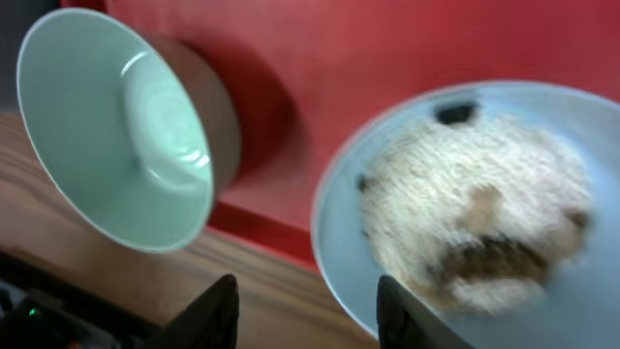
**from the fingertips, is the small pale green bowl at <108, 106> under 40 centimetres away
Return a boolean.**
True

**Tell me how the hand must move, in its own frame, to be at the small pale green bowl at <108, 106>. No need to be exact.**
Left: 12 centimetres; up: 3 centimetres; forward: 12 centimetres

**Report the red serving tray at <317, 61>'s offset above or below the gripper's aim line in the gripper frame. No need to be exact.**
Up: 6 centimetres

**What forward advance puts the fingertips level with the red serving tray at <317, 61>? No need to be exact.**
9 centimetres

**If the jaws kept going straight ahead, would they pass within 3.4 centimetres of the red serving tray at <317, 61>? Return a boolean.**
False

